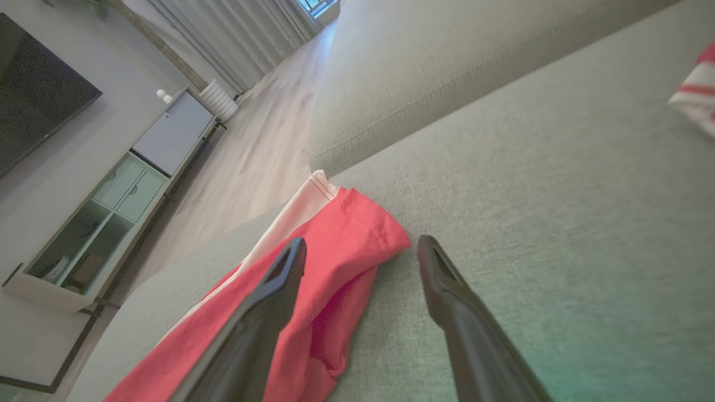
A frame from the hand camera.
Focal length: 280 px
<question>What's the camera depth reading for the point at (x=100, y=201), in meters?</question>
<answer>1.66 m</answer>
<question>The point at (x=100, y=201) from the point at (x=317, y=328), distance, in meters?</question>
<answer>2.19 m</answer>
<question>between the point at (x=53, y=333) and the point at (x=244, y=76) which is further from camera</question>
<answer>the point at (x=244, y=76)</answer>
